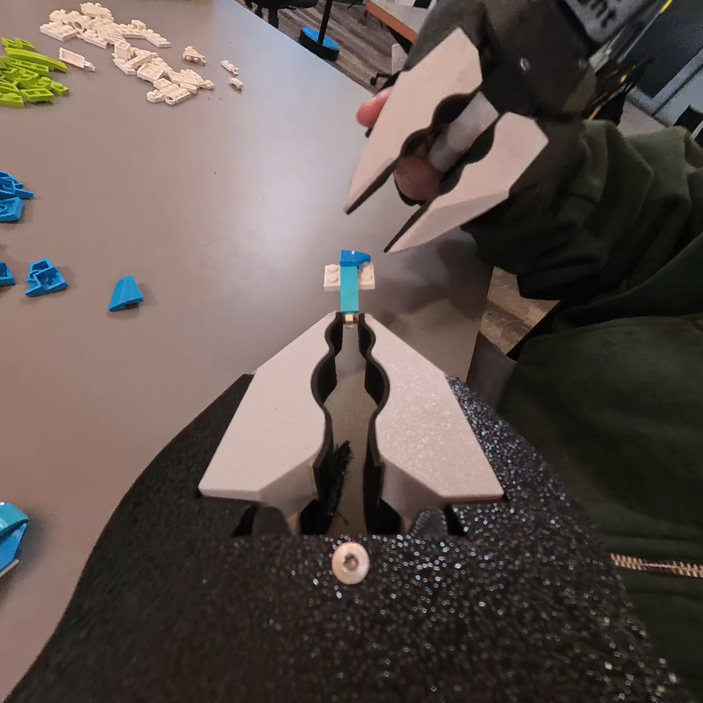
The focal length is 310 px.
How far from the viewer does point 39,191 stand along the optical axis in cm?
17.4

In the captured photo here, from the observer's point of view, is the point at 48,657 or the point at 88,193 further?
the point at 88,193

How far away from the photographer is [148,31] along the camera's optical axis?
31.6cm

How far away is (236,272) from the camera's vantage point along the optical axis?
0.650ft

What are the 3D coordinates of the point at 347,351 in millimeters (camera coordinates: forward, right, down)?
(199, -3, 0)

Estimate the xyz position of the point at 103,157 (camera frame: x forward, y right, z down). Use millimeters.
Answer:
(207, -168, -132)

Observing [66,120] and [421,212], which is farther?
[66,120]

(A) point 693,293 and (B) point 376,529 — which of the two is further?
(A) point 693,293

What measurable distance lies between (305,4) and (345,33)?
2377mm

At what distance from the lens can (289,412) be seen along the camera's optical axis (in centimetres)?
8.2

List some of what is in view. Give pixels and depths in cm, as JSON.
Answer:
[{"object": "loose blue slope", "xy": [125, 294], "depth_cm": 15.6}, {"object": "grey table", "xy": [217, 201], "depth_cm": 22.6}, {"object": "small Lego assembly", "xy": [349, 281], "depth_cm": 14.1}]

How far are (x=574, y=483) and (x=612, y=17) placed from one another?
9.89 inches

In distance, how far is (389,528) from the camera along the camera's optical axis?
0.151 m

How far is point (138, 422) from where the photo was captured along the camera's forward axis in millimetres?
133

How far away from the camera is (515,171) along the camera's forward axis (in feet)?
0.476

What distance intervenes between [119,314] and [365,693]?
17.7 cm

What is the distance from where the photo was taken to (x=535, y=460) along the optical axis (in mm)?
71

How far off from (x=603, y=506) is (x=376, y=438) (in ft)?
0.638
